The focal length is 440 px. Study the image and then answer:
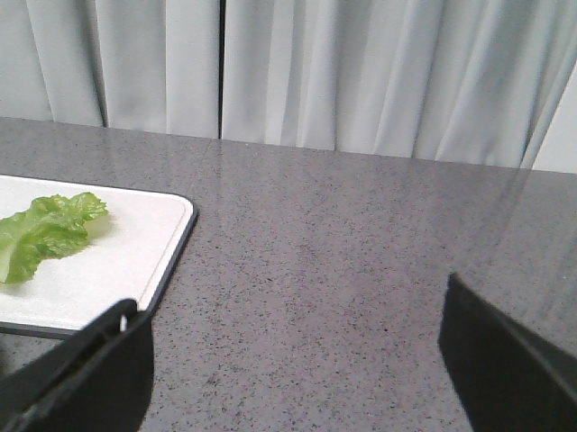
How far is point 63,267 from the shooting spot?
44.4 centimetres

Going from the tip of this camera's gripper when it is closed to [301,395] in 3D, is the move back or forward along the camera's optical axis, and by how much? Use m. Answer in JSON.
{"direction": "forward", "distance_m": 0.236}

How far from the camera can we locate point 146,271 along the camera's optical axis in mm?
448

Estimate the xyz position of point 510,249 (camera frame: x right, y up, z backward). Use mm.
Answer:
(281, -55, -559)

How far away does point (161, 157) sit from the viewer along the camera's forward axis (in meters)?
0.679

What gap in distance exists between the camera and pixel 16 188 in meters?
0.556

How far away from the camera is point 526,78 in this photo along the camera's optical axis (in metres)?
0.697

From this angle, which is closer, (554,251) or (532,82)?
(554,251)

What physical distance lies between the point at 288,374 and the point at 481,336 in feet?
0.978

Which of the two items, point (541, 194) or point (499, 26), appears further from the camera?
point (541, 194)

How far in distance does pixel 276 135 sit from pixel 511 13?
0.393 m

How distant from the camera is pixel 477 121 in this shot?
739 mm

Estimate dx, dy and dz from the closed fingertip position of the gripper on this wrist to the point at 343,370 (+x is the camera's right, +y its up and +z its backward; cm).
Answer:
(4.5, -10.7, -26.0)

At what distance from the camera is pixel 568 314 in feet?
1.530

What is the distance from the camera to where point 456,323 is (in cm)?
10.6

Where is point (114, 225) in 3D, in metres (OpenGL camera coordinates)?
(-0.197, -0.023, -0.510)

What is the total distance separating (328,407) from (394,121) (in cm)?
50.9

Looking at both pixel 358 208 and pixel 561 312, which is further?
pixel 358 208

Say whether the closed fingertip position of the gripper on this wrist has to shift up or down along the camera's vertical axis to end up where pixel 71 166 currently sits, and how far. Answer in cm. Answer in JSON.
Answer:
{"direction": "up", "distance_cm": 8.8}

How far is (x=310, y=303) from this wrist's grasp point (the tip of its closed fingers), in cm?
33.1

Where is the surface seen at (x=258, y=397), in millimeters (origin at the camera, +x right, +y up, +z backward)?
(-21, -149, -347)

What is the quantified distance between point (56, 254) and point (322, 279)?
0.906 feet

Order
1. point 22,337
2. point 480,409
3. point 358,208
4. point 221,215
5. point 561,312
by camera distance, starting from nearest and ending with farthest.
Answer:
point 480,409 < point 22,337 < point 561,312 < point 221,215 < point 358,208

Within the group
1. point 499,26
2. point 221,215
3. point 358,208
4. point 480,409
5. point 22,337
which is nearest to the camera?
point 480,409

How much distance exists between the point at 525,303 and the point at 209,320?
12.97 inches

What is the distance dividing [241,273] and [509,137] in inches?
21.36

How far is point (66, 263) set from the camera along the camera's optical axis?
17.72 inches
